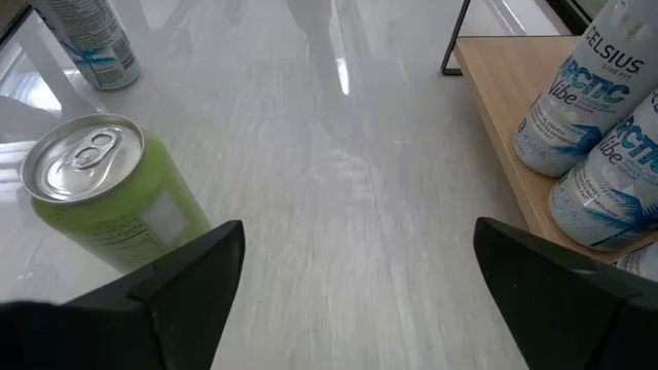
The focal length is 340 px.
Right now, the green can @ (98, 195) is 125 mm from the gripper tips.
